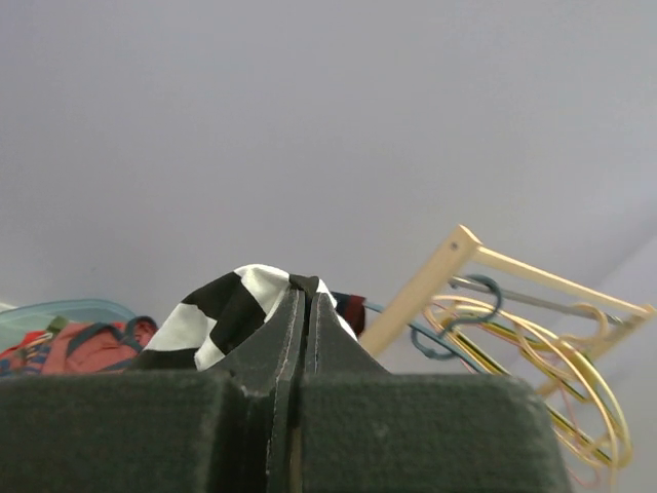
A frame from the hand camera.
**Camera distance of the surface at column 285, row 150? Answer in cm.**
64.9 cm

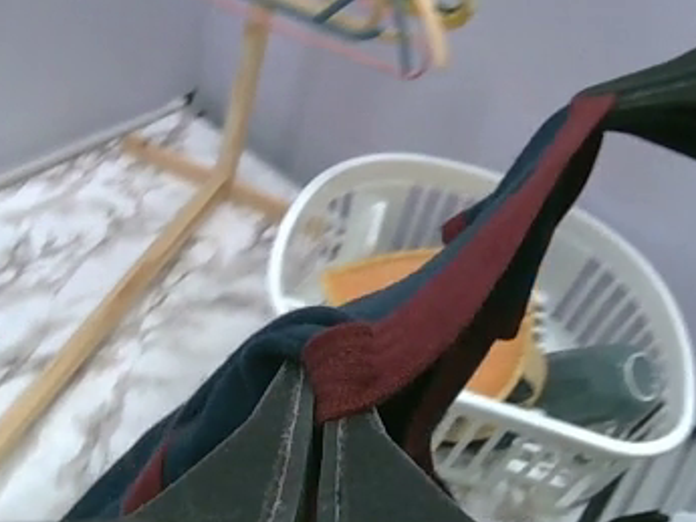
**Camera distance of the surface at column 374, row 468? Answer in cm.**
9.3 cm

